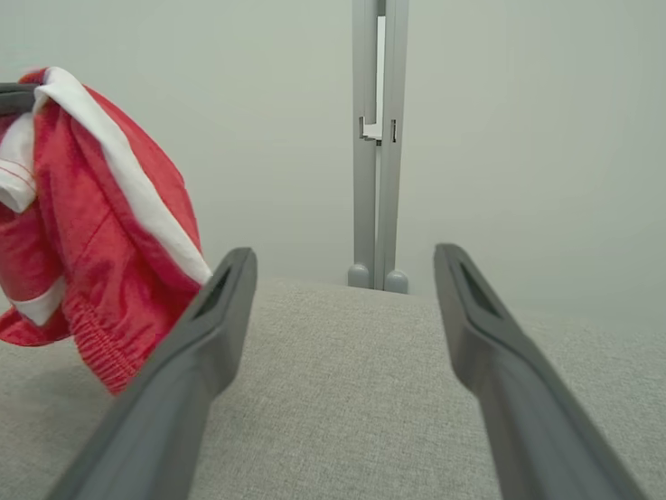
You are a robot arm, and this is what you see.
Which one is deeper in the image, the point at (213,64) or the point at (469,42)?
point at (213,64)
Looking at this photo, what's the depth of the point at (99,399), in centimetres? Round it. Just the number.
32
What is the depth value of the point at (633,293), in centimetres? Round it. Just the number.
69
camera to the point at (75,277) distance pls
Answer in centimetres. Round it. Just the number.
23
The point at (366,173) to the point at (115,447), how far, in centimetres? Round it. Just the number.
71
